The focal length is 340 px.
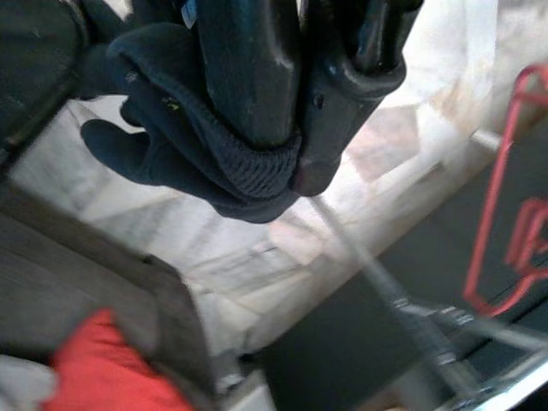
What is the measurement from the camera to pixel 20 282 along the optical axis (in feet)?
1.751

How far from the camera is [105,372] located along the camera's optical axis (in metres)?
0.528

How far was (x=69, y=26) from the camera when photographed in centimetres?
37.1

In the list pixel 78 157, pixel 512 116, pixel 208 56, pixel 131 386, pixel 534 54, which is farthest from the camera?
pixel 534 54

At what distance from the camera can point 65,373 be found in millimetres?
517

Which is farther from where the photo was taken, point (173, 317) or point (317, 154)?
point (173, 317)

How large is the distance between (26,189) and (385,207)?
1.085 meters

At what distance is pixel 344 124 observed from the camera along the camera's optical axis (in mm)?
67

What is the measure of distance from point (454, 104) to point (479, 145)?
205 millimetres

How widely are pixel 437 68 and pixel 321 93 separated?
3.686 feet

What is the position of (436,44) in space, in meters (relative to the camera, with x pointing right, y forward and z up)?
(0.463, 0.962, 0.465)

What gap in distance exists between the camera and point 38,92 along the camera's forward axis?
1.298 ft

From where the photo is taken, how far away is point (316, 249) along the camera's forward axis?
1.220m

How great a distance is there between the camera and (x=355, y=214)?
1.200 meters

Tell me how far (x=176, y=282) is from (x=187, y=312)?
9.8cm

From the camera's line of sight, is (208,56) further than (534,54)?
No

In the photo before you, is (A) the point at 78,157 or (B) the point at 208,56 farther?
(A) the point at 78,157

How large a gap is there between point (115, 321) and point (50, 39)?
473 mm

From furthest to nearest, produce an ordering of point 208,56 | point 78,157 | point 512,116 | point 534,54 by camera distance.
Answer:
point 534,54 > point 78,157 > point 512,116 > point 208,56

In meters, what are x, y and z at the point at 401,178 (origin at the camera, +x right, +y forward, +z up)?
(0.442, 1.178, 0.103)

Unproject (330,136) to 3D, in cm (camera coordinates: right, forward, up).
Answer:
(1.1, 6.9, 1.4)

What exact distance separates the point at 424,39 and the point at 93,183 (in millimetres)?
971

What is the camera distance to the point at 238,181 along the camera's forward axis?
2.85 inches
